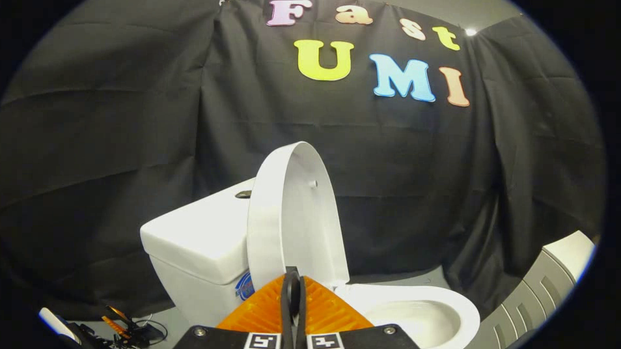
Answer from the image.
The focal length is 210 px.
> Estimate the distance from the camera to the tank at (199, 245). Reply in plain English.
14.8 centimetres or so.
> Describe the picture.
A gripper with orange fingers is in front of a white toilet with its lid raised, with colorful letters on a black curtain behind it.
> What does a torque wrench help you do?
It helps you tighten a bolt to a set torque.
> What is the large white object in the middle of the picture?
A toilet
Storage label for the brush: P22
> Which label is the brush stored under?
P22
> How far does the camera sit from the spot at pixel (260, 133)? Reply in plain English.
It's about 99.2 centimetres away.
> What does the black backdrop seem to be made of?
It seems to be made of fabric.
